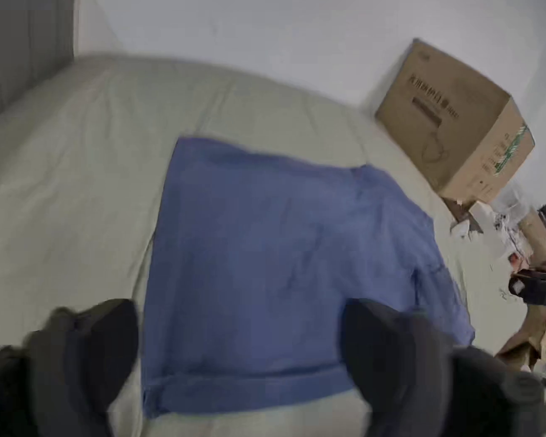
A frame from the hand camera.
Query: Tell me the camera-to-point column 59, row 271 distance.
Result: around 21.6cm
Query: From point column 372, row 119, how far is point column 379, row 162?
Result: around 50.2cm
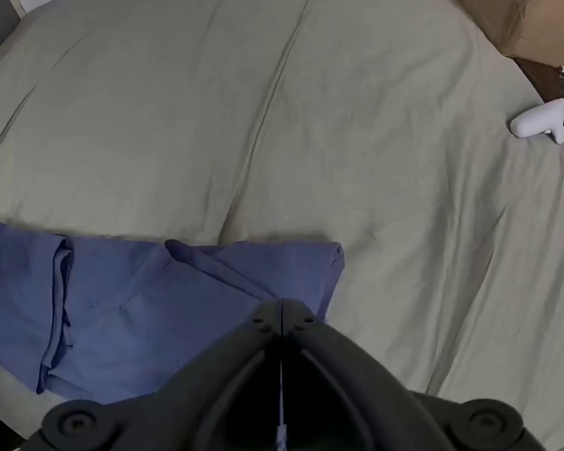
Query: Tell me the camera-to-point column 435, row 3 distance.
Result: around 43.9cm
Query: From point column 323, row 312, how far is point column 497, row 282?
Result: around 17.5cm
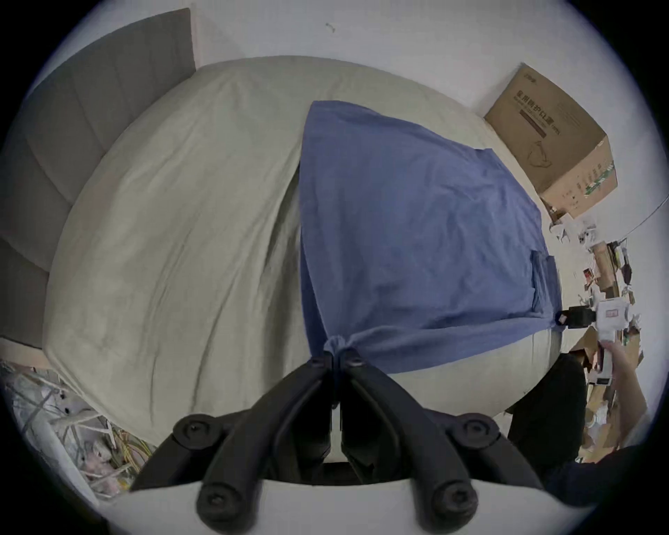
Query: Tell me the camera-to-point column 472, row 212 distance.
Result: around 28.3cm
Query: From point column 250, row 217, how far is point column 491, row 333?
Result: around 35.0cm
